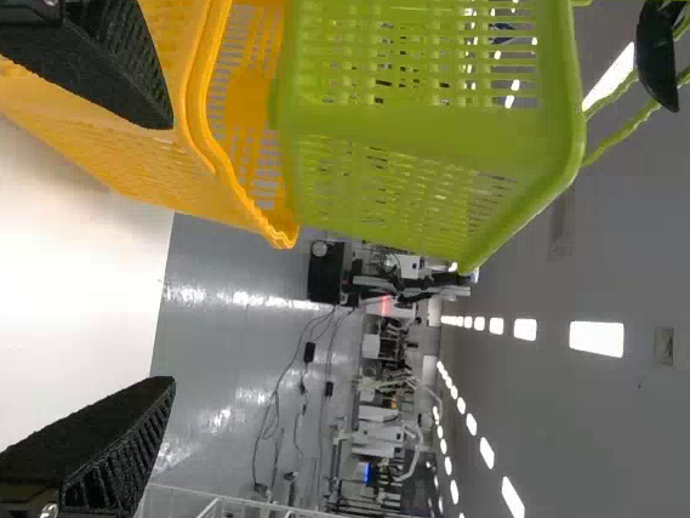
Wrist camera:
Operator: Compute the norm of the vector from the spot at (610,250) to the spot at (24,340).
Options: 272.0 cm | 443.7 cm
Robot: 443.7 cm
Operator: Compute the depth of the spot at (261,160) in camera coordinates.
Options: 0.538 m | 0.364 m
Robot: 0.538 m
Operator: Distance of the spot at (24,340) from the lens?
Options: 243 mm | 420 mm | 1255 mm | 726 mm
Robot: 420 mm
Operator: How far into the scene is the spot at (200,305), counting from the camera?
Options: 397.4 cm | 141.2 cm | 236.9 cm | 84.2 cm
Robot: 236.9 cm
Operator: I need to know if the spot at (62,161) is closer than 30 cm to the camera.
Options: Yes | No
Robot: No
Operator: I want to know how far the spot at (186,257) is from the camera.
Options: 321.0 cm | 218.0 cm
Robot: 218.0 cm
